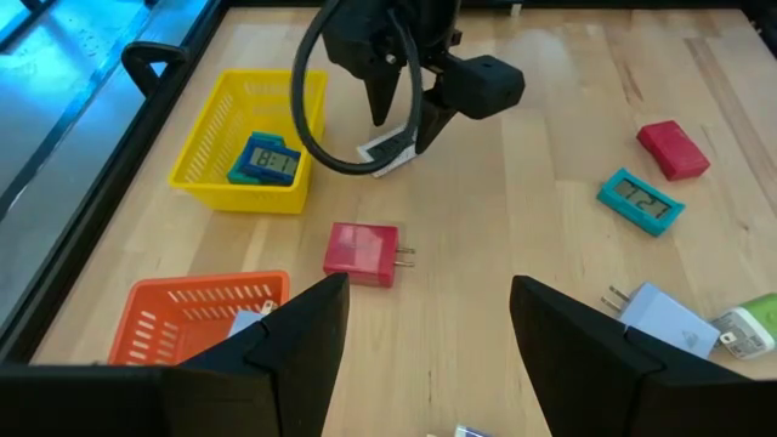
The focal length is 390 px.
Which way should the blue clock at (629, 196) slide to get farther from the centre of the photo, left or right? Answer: right
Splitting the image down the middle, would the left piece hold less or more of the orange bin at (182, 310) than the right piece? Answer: more
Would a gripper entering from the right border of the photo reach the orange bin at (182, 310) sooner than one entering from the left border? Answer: no
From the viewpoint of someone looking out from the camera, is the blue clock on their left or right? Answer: right
